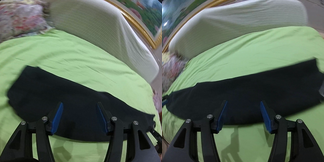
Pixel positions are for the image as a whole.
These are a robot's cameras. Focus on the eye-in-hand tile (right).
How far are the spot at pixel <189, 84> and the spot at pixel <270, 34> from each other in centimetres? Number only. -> 49.5
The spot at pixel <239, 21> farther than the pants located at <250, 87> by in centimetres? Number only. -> 25.0
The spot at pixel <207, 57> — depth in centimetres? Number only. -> 43.1
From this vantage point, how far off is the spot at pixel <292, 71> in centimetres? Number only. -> 15.4
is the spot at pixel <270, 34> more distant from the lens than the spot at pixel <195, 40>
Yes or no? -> no
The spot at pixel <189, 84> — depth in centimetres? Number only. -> 31.4
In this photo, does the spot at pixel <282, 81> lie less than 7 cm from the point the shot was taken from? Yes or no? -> no
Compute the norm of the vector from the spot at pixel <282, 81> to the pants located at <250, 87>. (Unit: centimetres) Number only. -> 7.2
